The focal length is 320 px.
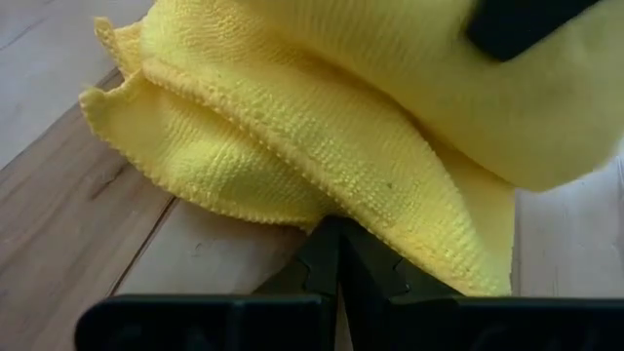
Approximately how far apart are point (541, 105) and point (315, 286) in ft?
0.274

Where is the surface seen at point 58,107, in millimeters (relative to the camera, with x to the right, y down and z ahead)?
(-78, -22, 95)

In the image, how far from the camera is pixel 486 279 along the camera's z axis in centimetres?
9.4

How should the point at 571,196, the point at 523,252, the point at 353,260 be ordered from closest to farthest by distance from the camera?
the point at 353,260
the point at 523,252
the point at 571,196

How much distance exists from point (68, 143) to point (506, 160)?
138mm

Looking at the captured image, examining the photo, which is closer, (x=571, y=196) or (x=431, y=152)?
(x=431, y=152)

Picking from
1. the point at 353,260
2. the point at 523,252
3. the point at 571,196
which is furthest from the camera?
the point at 571,196

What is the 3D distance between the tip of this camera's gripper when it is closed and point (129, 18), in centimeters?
11.1

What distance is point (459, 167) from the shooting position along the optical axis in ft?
0.371

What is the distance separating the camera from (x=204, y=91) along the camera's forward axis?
3.26 inches

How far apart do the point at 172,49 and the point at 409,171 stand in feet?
0.247

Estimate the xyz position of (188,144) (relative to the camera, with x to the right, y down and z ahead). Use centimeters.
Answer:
(-3.5, -0.9, 8.8)

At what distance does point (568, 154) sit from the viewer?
10.4 centimetres

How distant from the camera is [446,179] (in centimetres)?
9.8

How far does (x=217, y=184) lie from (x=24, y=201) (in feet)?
0.166

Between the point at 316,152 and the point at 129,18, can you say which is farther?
the point at 129,18

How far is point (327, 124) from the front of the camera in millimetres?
90

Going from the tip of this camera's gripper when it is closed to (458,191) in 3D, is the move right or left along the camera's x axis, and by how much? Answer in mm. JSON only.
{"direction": "right", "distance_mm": 36}

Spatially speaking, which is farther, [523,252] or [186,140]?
[523,252]

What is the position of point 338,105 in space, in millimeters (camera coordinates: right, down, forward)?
(7, -21, 93)

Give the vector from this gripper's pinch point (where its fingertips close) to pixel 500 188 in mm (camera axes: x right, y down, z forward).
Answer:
(60, -15, 9)

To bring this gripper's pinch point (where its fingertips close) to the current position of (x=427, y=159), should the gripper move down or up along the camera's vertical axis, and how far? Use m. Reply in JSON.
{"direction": "up", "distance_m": 0.025}

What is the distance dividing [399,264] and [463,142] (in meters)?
0.055

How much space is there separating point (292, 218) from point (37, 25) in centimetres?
10.5

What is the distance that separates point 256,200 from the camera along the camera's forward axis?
92 mm

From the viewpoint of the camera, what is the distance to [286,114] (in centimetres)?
8.5

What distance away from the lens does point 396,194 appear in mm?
92
